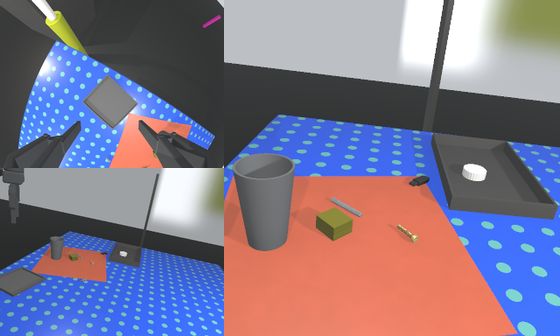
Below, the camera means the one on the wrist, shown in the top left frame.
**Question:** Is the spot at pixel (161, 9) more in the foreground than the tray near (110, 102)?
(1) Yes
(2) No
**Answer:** 2

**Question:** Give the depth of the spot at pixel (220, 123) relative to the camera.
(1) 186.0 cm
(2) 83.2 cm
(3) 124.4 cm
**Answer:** 3

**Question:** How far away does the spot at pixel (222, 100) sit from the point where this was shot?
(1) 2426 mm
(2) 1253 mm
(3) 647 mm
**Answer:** 2

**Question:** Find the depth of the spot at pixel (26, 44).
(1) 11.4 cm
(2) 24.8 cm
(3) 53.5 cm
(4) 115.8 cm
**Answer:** 4

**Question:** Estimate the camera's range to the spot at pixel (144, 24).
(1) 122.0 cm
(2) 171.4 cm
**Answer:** 1

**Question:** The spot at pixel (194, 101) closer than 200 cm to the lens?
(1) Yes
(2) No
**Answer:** 1

